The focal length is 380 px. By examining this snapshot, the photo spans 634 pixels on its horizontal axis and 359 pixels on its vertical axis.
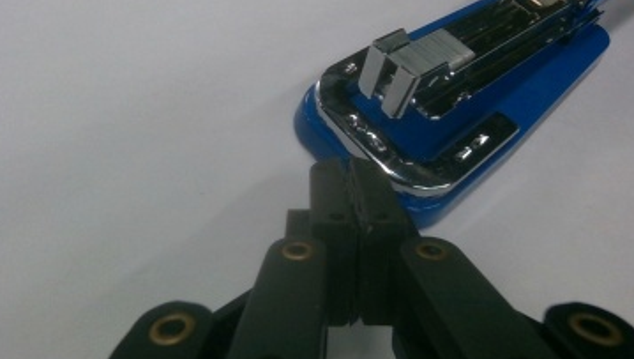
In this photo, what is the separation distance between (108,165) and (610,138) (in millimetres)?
174

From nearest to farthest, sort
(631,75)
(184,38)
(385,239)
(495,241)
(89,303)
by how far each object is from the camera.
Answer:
(385,239) → (89,303) → (495,241) → (184,38) → (631,75)

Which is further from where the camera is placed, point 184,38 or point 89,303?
point 184,38

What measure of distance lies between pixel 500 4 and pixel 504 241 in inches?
2.94

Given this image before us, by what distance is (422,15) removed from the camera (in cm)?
16.7

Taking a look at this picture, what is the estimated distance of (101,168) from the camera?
0.368ft

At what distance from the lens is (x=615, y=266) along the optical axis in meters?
0.118

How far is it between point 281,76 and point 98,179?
7.0 centimetres

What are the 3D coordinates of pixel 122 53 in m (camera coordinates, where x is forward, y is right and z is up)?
(0.135, -0.071, 0.046)

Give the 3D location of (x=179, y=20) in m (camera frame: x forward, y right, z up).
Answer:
(0.147, -0.054, 0.063)

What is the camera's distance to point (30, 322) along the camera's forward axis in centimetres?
9.1

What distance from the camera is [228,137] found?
123 millimetres

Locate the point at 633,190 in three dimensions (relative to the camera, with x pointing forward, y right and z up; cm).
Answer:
(13.3, 10.8, -0.3)

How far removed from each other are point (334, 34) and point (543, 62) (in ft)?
0.258

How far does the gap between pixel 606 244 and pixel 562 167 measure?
0.028 m

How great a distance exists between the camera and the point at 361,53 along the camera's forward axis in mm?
127

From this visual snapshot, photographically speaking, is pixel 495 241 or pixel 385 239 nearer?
pixel 385 239

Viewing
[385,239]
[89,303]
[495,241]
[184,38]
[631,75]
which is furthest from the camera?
[631,75]

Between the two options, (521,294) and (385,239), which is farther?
(521,294)

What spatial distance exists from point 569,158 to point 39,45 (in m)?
0.193

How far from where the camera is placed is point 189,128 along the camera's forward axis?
12.3 centimetres

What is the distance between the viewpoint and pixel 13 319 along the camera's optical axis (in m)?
0.091

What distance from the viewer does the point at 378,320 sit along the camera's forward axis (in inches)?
2.99
